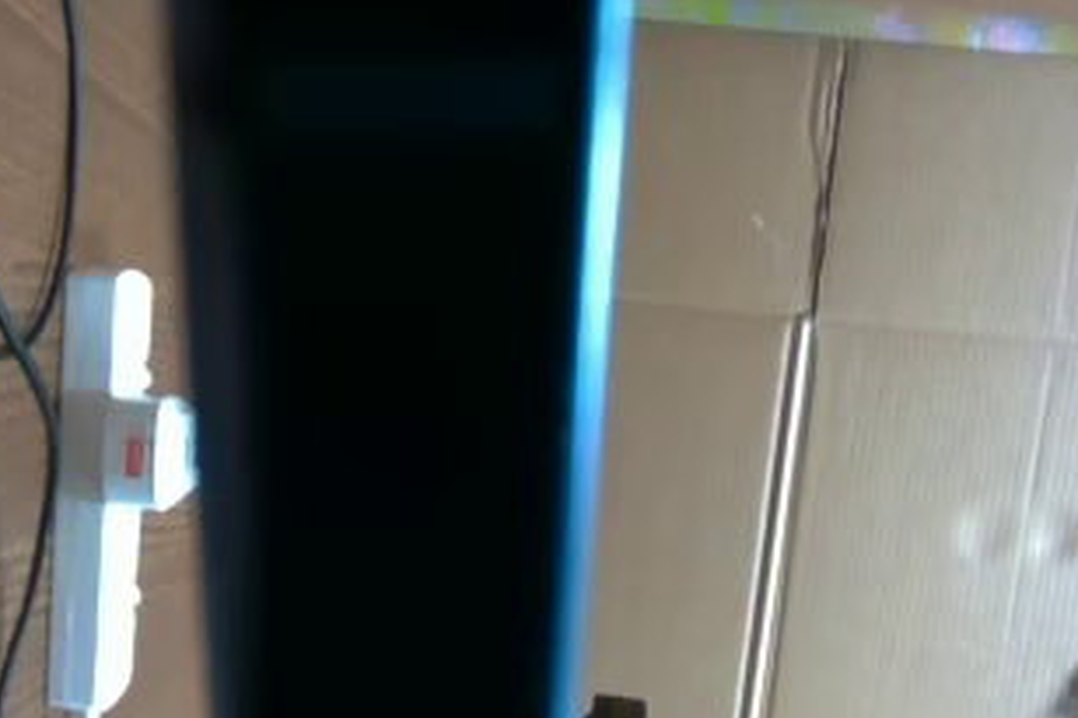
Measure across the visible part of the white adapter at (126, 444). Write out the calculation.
True size ≈ 20.7 cm
Opposite edges: (114, 703), (135, 269)
Apparent size = √((135 - 114)² + (703 - 269)²) = 435 px
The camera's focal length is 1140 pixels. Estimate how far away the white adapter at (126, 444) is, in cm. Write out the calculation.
Distance from the camera = focal length × true size / apparent size = 1140 × 20.7 / 435 = 54.2 cm
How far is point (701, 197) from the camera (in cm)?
87.8
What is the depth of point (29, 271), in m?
0.464
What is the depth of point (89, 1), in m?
0.497
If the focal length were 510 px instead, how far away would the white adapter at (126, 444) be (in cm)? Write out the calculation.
Distance from the camera = focal length × true size / apparent size = 510 × 20.7 / 435 = 24.3 cm
